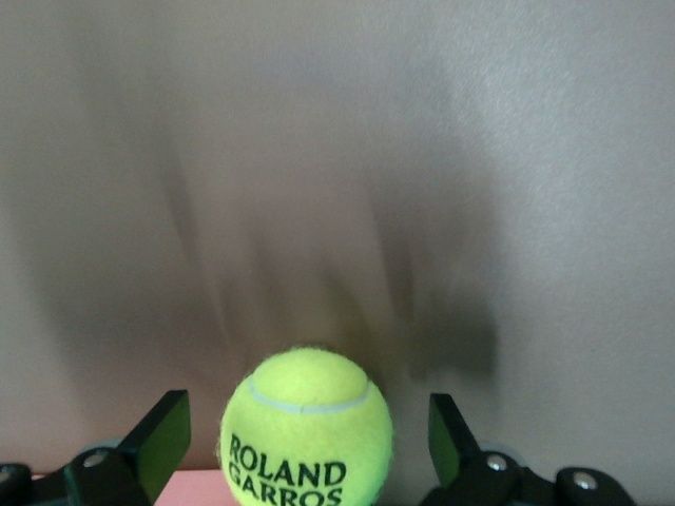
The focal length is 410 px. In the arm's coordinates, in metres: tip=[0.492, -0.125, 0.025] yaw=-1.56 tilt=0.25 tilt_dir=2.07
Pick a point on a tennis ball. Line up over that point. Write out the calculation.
Tennis ball: at (308, 431)
Going straight down, the gripper lands at: (313, 403)
Gap right in the picture ≈ 0.006 m
Gap up in the picture ≈ 0.007 m (measured parallel to the ground, though from here the point appears below the landing spot)
Picture right, in the arm's axes = (cos(yaw), sin(yaw)) = (cos(-1.56), sin(-1.56)) = (0.011, -1.000)
Picture up, in the arm's axes = (-sin(yaw), cos(yaw)) = (1.000, 0.011)
Move = gap right × picture right + gap up × picture up = 0.006 × (0.011, -1.000) + 0.007 × (1.000, 0.011) = (0.007, -0.006) m
Goal = tip + move = (0.492, -0.125) + (0.007, -0.006) = (0.499, -0.131) m
Length of the move = √(0.007² + (-0.006)²) = 0.009 m
Lined up to begin with (within 0.02 m)? 0.009 < 0.02, so yes
